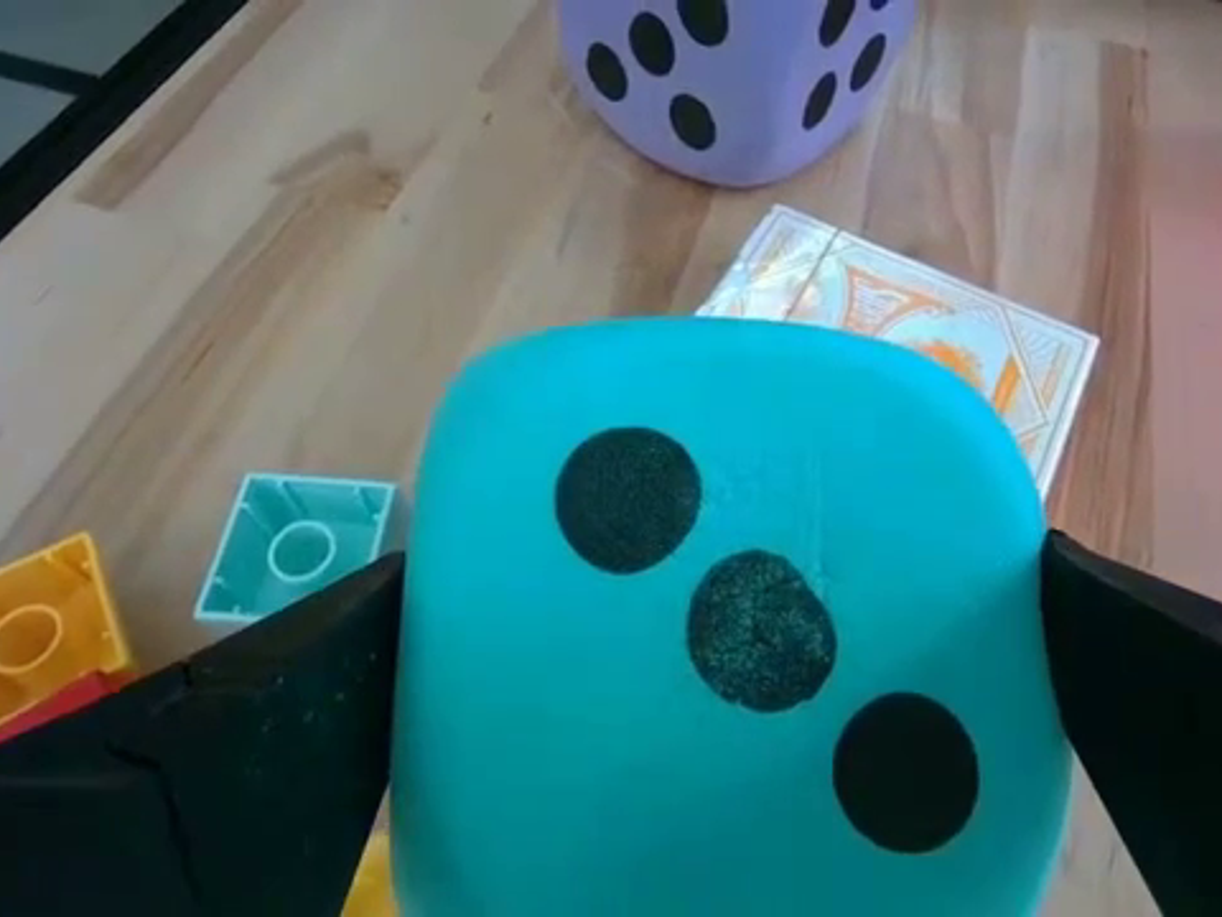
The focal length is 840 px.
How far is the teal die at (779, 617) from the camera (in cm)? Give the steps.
True span ≈ 7.3 cm
Opposite edges: (403, 617), (1039, 617)
Span in pixels = 1039 − 403 = 636 px
Depth = focal length × true span / span in pixels = 840 × 7.3 / 636 = 9.6 cm
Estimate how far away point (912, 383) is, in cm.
10.1
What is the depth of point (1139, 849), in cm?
8.7
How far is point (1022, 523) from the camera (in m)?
0.098
